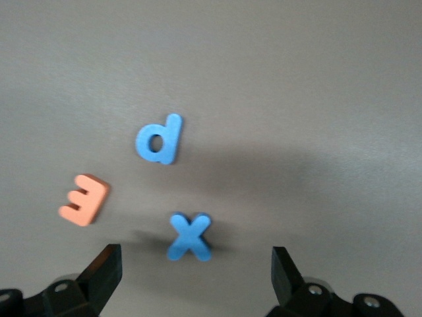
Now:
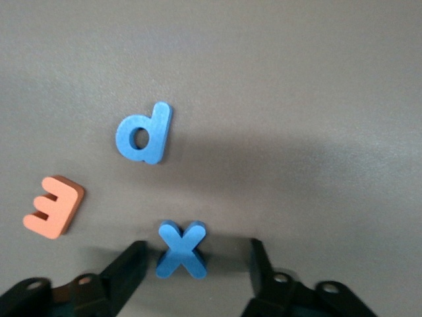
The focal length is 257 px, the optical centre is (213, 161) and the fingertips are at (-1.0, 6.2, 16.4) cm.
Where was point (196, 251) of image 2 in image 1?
[202, 237]
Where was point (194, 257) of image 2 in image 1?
[200, 243]
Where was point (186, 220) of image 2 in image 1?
[193, 211]
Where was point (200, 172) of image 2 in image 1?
[205, 171]
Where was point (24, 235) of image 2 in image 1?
[59, 223]
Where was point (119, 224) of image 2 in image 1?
[137, 215]
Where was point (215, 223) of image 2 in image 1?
[219, 214]
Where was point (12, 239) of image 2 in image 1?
[49, 226]
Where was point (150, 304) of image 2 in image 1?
[161, 284]
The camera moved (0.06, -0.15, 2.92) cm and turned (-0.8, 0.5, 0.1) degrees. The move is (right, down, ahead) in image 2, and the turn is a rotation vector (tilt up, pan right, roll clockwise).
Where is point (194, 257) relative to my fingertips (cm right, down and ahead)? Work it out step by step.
In image 1: (200, 243)
Lens distortion: small
Without the rotation = (200, 243) rotated by (0.8, -0.5, -0.1) degrees = (198, 239)
Shift in y = 239 - 257 = -18 px
Pixels from centre = 239 - 161 = 78 px
Depth = (focal length * move down - pixels from centre * move ahead) / shift = (257 * (-0.15) - 78 * 2.92) / (-18) = (-38.55 - 227.76) / (-18) = -266.31 / (-18) = 14.8 cm
Right of the camera = (x - centre x) * depth / focal length = (194 - 213) * 14.8 / 257 = -1.1 cm
Down from the camera = (y - centre y) * depth / focal length = (257 - 161) * 14.8 / 257 = 5.5 cm
From the fingertips = (right, down, depth) - fingertips = (-1.1, 5.5, 14.8) - (-1.0, 6.2, 16.4) = (-0.1, -0.7, -1.6) cm
If I closed now, would that point be between the fingertips? yes
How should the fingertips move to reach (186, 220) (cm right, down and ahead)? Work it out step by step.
In image 1: (193, 211)
Lens distortion: small, but the point shifts too little to triangulate reliably
Depth ≈ 14.8 cm
Right of the camera = (x - centre x) * depth / focal length = (186 - 213) * 14.8 / 257 = -1.6 cm
Down from the camera = (y - centre y) * depth / focal length = (220 - 161) * 14.8 / 257 = 3.4 cm
From the fingertips = (right, down, depth) - fingertips = (-1.6, 3.4, 14.8) - (-1.0, 6.2, 16.4) = (-0.6, -2.8, -1.6) cm
If I closed now, would that point be between the fingertips? no
